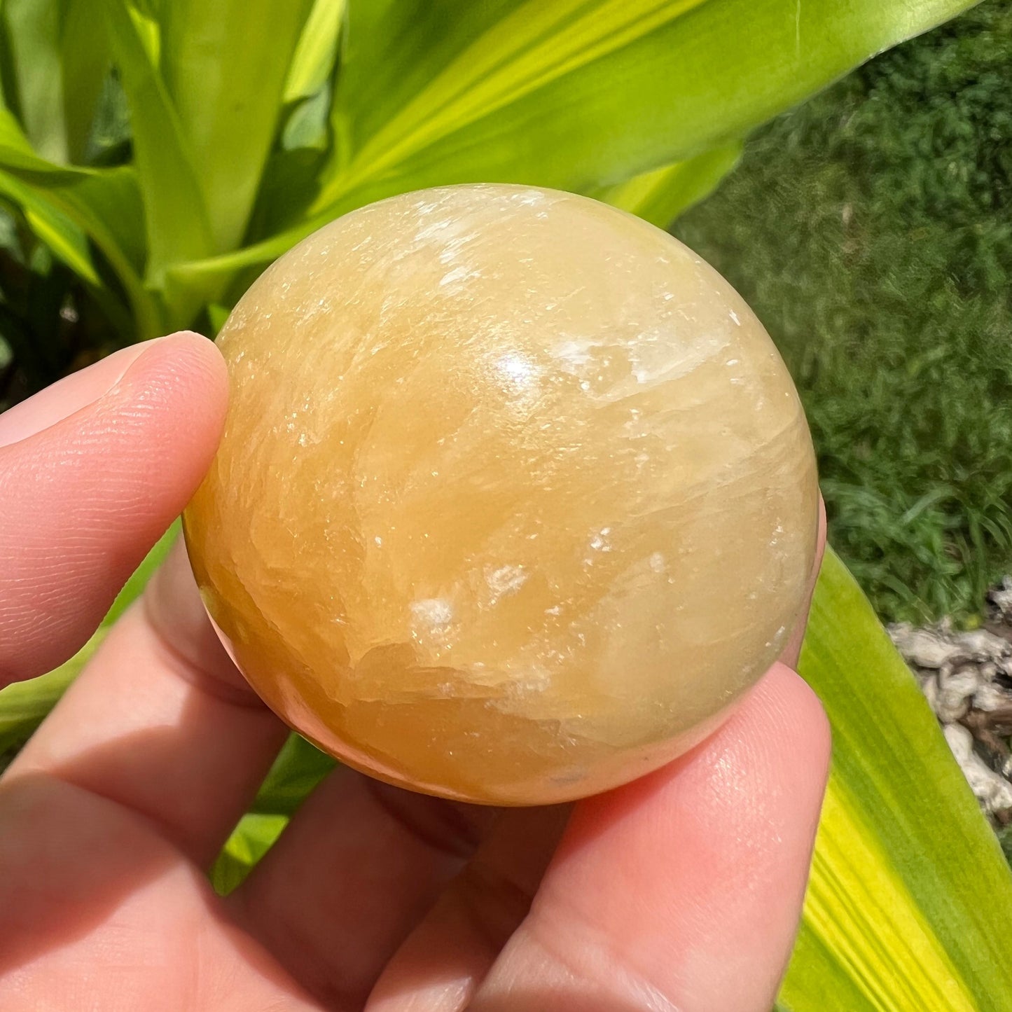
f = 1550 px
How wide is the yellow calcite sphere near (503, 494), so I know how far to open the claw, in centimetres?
roughly 5.0 cm
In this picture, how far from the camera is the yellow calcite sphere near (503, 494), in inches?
roughly 4.7 in
